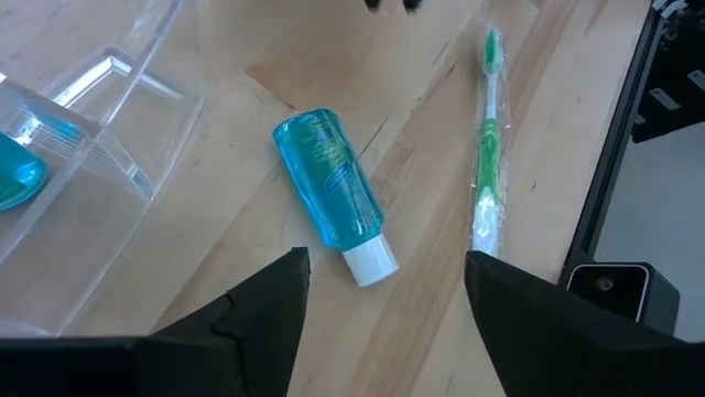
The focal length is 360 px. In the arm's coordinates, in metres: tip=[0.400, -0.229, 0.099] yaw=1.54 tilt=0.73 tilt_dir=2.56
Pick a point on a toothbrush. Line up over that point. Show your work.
Toothbrush: at (488, 200)
Spot straight below the gripper: (310, 276)
Offset right in the image: about 0.102 m
Offset up in the image: about 0.045 m
Image right, in the arm's axes = (cos(yaw), sin(yaw)) = (cos(1.54), sin(1.54)) = (0.031, 1.000)
Image up, in the arm's axes = (-sin(yaw), cos(yaw)) = (-1.000, 0.031)
Move = offset right * image right + offset up * image up = 0.102 * (0.031, 1.000) + 0.045 * (-1.000, 0.031) = (-0.042, 0.103) m
Goal = tip + move = (0.400, -0.229) + (-0.042, 0.103) = (0.358, -0.126) m
Length of the move = sqrt((-0.042)^2 + 0.103^2) = 0.111 m
Lined up already (within 0.02 m)? 0.111 >= 0.02, so no
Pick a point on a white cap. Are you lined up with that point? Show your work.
White cap: at (370, 259)
Spot straight below the gripper: (310, 276)
Offset right in the image: about 0.022 m
Offset up in the image: about 0.008 m
Image right, in the arm's axes = (cos(yaw), sin(yaw)) = (cos(1.54), sin(1.54)) = (0.031, 1.000)
Image up, in the arm's axes = (-sin(yaw), cos(yaw)) = (-1.000, 0.031)
Move = offset right * image right + offset up * image up = 0.022 * (0.031, 1.000) + 0.008 * (-1.000, 0.031) = (-0.007, 0.022) m
Goal = tip + move = (0.400, -0.229) + (-0.007, 0.022) = (0.393, -0.207) m
Length of the move = sqrt((-0.007)^2 + 0.022^2) = 0.023 m
Lined up (within 0.02 m)? 0.023 >= 0.02, so no
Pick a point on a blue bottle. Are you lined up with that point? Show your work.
Blue bottle: at (332, 183)
Spot straight below the gripper: (310, 276)
Offset right in the image: about 0.002 m
Offset up in the image: about 0.042 m
Image right, in the arm's axes = (cos(yaw), sin(yaw)) = (cos(1.54), sin(1.54)) = (0.031, 1.000)
Image up, in the arm's axes = (-sin(yaw), cos(yaw)) = (-1.000, 0.031)
Move = offset right * image right + offset up * image up = 0.002 * (0.031, 1.000) + 0.042 * (-1.000, 0.031) = (-0.042, 0.003) m
Goal = tip + move = (0.400, -0.229) + (-0.042, 0.003) = (0.358, -0.226) m
Length of the move = sqrt((-0.042)^2 + 0.003^2) = 0.042 m
Lined up (within 0.02 m)? 0.042 >= 0.02, so no
